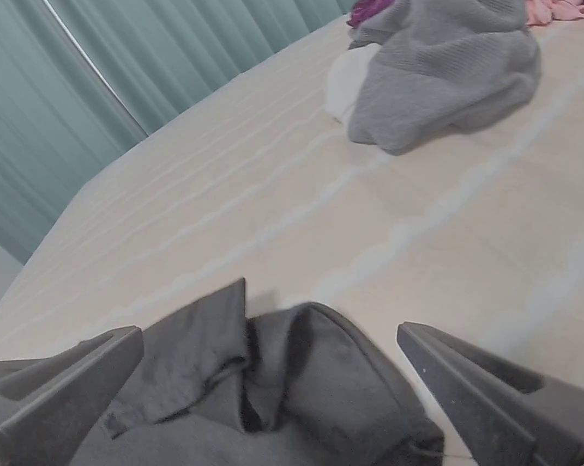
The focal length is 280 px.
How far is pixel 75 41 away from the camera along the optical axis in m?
0.909

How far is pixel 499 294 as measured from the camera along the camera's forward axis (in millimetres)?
114

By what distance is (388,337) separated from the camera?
129mm

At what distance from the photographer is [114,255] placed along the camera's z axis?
0.343 metres

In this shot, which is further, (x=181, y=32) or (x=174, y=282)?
(x=181, y=32)

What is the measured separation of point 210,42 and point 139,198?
1.037 metres

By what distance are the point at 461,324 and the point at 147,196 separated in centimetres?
47.1

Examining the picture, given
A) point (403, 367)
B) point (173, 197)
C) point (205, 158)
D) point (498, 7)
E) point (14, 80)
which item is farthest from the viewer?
point (14, 80)

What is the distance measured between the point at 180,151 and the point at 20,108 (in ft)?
4.615

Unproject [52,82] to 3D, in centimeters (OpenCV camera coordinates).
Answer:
(-121.4, -73.0, 99.2)

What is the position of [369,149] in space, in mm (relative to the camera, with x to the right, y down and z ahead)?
(67, -69, 231)

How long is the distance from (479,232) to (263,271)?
5.33 inches

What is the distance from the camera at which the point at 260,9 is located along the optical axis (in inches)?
41.03

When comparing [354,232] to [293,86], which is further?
[293,86]

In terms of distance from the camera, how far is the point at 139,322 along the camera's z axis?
0.723 ft

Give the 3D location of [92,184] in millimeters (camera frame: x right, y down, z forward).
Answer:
(-821, -181, 982)

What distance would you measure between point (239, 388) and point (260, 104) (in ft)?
1.582

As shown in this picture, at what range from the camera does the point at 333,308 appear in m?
0.154

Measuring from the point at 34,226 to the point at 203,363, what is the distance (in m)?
2.199

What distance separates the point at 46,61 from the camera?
918 mm

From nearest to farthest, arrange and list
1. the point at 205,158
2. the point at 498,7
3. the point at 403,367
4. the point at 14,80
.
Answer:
the point at 403,367 → the point at 498,7 → the point at 205,158 → the point at 14,80

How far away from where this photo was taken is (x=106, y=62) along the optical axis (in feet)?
3.338

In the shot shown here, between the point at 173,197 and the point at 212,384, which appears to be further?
the point at 173,197
